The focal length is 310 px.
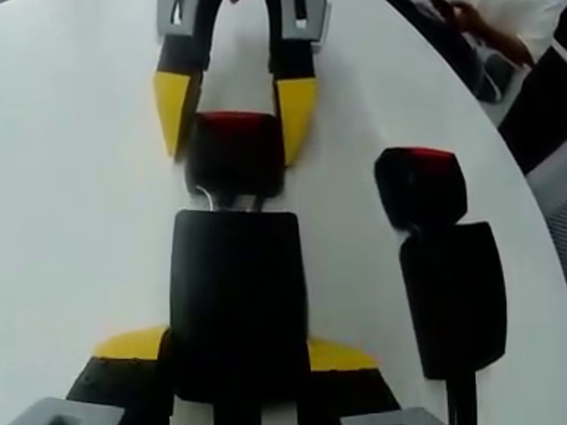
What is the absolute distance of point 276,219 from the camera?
0.127 metres

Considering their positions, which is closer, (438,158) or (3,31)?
(438,158)

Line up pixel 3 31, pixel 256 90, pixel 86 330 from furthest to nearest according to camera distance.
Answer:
pixel 3 31 → pixel 256 90 → pixel 86 330

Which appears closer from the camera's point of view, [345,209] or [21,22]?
[345,209]

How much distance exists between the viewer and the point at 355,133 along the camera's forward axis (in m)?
0.210

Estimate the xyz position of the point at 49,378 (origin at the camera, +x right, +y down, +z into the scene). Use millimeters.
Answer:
(-101, 80, 98)

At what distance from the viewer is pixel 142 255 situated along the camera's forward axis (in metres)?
0.140

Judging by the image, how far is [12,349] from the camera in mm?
98

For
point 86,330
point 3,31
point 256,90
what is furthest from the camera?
point 3,31

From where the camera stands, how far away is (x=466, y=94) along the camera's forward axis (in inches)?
11.07

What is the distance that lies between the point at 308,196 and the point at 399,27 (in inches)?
13.04

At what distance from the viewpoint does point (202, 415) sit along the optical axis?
0.107 m

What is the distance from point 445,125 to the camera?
239mm

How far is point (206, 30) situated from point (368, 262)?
6.29 inches

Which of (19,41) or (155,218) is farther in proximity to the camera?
(19,41)

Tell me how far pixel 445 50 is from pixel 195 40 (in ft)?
3.453

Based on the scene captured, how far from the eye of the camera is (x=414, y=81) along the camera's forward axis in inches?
10.60

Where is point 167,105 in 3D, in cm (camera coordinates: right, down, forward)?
(-6.2, -5.9, 15.5)

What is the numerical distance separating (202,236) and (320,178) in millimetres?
89

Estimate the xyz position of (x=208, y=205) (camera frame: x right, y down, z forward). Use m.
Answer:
(-0.039, -0.004, 0.161)

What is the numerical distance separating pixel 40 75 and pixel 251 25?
0.711 feet

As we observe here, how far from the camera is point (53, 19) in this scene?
26.6cm

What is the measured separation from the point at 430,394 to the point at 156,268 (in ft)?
0.500
